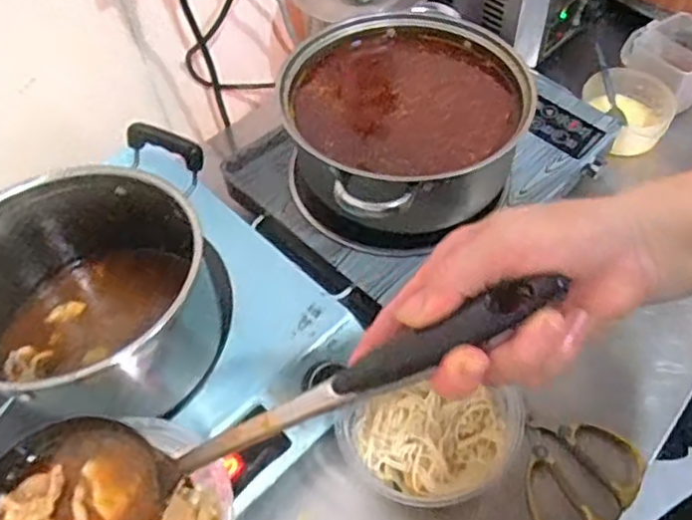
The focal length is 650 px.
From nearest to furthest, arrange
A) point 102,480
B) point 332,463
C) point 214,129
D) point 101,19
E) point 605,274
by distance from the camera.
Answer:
point 605,274 < point 102,480 < point 332,463 < point 101,19 < point 214,129

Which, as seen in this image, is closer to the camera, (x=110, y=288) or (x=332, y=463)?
(x=332, y=463)

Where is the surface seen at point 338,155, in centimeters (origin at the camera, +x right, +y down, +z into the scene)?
(-0.5, -9.1, 56.2)

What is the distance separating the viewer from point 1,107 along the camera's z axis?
0.655 metres

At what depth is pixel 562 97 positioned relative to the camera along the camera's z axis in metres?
0.712

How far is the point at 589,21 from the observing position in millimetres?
815

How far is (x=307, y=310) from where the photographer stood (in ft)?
1.883

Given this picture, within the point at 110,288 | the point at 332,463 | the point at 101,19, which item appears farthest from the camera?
the point at 101,19

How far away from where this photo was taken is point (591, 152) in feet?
2.224

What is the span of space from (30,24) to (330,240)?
340 millimetres

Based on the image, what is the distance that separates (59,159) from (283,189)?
24.2 cm

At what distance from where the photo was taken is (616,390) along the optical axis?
564 mm

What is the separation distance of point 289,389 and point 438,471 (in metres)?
0.138

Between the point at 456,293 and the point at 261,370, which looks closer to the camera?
the point at 456,293

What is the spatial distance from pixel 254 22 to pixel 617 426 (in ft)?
2.132

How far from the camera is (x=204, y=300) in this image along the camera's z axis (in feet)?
1.775

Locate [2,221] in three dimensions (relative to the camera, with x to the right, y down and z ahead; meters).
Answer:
(-0.249, -0.031, 0.519)

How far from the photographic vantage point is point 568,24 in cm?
82.0

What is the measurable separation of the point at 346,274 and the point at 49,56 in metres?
0.359

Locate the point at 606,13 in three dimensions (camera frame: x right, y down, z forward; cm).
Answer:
(35.6, -33.6, 81.9)

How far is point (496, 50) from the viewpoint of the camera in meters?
0.623

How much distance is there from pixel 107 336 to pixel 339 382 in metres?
0.361

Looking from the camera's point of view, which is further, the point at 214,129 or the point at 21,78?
the point at 214,129
